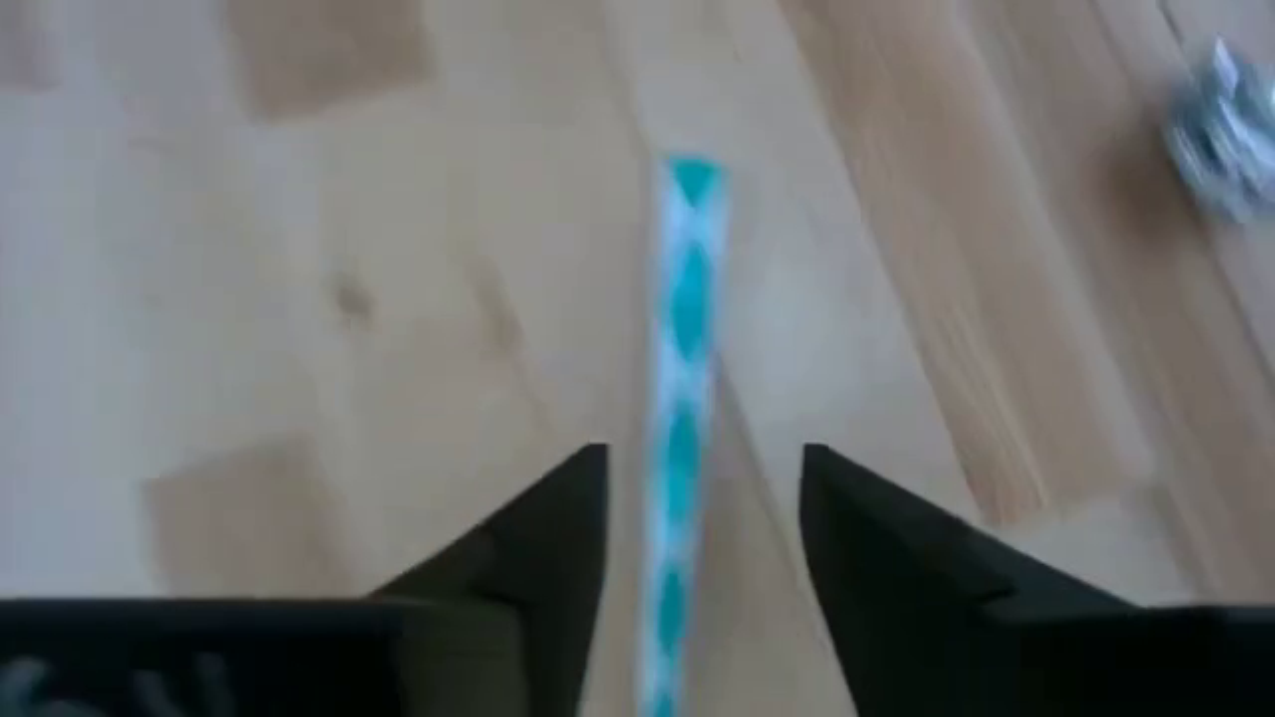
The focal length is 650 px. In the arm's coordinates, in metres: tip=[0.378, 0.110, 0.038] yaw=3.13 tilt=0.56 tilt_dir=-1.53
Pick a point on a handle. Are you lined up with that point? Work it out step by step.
Handle: at (680, 379)
Where the gripper would land: (702, 473)
Error right in the picture ≈ -0.004 m
Error up in the picture ≈ 0.021 m
Picture right, in the arm's axes = (cos(yaw), sin(yaw)) = (cos(3.13), sin(3.13)) = (-1.000, 0.012)
Picture up, in the arm's axes = (-sin(yaw), cos(yaw)) = (-0.012, -1.000)
Move = error right · picture right + error up · picture up = -0.004 · (-1.000, 0.012) + 0.021 · (-0.012, -1.000) = (0.004, -0.021) m
Target = tip + move = (0.378, 0.110) + (0.004, -0.021) = (0.382, 0.089) m
Length of the move = √(0.004² + (-0.021)²) = 0.021 m
Lined up (within 0.02 m)? 0.021 ≥ 0.02, so no
